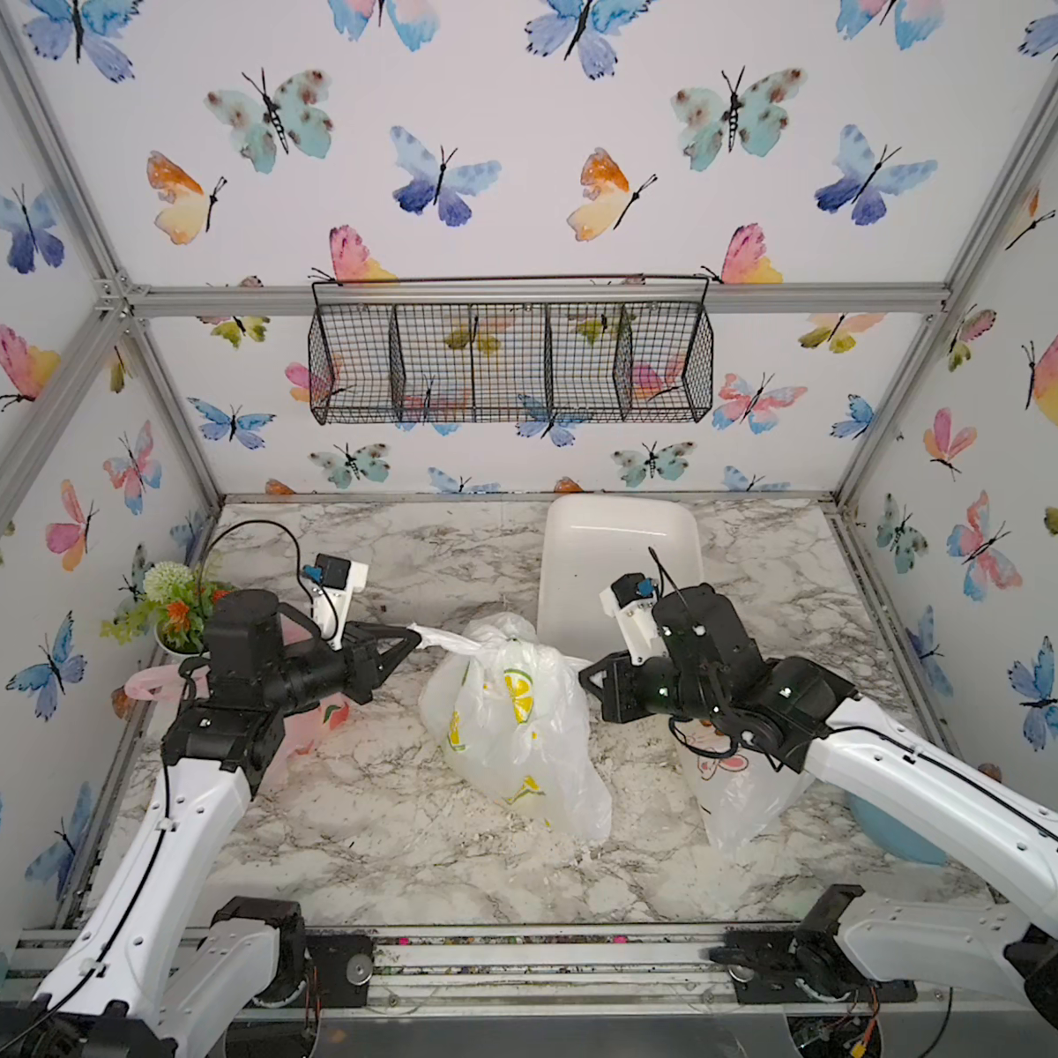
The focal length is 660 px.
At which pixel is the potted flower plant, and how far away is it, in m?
(175, 609), 0.838 m
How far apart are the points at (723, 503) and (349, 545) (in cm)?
68.5
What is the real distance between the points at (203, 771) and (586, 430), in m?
0.847
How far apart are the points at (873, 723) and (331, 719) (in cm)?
65.5
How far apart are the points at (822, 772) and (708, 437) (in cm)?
76.6
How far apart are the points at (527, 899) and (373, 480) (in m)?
0.765
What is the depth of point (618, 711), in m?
0.658
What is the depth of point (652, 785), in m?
0.894
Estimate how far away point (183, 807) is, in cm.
49.9
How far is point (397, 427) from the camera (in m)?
1.160
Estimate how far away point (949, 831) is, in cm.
46.2
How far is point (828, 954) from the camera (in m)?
0.654
